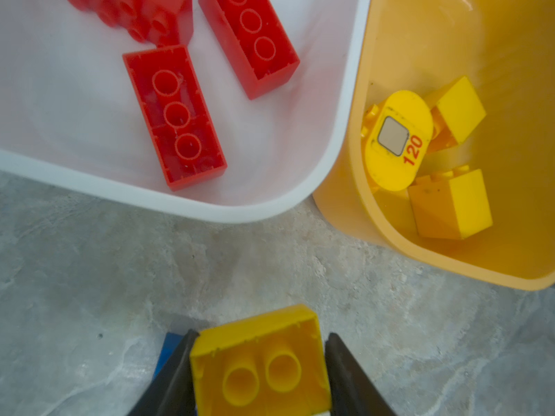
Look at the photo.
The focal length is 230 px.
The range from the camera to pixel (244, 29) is 13.4 centimeters.
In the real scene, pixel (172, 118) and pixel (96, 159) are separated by 4.7 centimeters, point to point.
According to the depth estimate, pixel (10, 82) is 10.6 centimeters from the camera.
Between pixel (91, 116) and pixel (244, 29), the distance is 9.7 centimeters.
